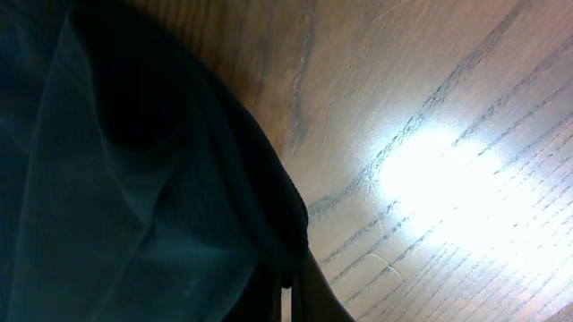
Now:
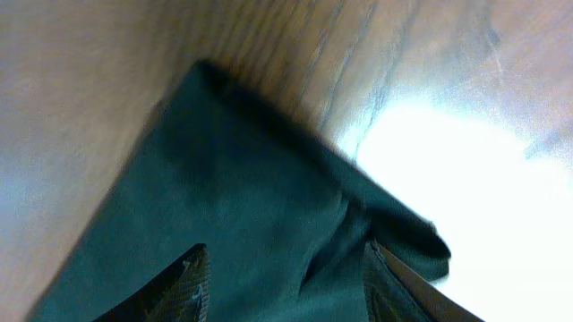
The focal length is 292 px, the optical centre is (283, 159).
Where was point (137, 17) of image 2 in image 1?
out of view
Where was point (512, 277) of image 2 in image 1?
[469, 203]
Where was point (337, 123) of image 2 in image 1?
[274, 70]
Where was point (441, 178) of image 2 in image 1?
[379, 110]
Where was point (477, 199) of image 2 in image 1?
[417, 127]
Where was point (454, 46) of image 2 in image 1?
out of view
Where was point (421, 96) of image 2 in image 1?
[342, 32]
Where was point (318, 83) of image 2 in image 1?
[249, 34]
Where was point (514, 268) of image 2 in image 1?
[469, 193]
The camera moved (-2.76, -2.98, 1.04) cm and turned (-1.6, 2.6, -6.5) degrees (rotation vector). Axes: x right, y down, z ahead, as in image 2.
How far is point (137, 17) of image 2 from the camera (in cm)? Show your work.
Same point in image 1: out of view, so can't triangulate
Estimated depth ≈ 11.1 cm
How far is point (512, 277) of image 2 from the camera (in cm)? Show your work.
Same point in image 1: (469, 203)
Lens distortion: small
With the camera's turn undone = (469, 203) rotated by (1.6, -2.6, 6.5) degrees = (445, 213)
Parallax in x = 445 − 512 = -67 px
Pixels from centre = 445 − 283 = 162 px
Depth = (focal length × move right − pixels from centre × move ahead) ÷ parallax = (292 × (-2.76) − 162 × 1.04) ÷ (-67) = (-805.92 − 168.48) ÷ (-67) = -974.4 ÷ (-67) = 14.5 cm
